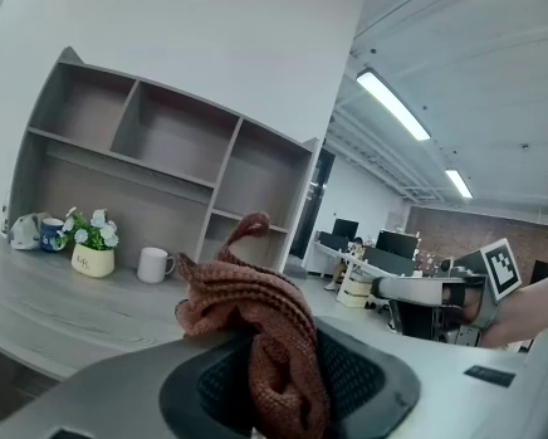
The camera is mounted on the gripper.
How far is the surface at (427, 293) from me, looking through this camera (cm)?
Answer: 16.9 cm.
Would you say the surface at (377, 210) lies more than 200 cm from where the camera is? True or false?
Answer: True.
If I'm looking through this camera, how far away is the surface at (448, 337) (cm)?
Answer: 15.3 cm.
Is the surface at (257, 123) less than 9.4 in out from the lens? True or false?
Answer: False.
